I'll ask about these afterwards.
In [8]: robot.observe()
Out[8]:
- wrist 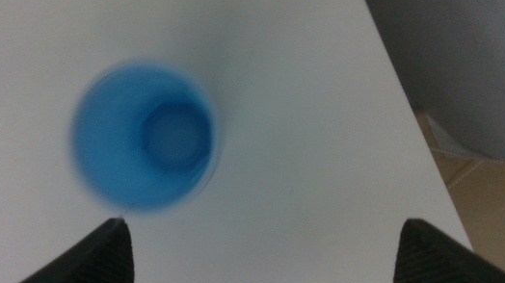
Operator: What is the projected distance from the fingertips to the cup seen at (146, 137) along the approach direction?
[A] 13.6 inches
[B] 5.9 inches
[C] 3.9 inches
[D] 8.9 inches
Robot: B
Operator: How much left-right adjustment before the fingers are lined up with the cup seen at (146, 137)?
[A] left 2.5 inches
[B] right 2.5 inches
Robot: A
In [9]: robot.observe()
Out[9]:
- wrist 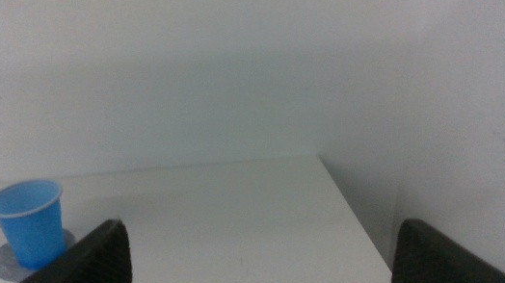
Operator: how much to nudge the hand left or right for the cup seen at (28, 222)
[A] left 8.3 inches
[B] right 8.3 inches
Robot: A
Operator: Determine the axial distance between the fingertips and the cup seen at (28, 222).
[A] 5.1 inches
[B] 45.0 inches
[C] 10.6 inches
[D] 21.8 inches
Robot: C
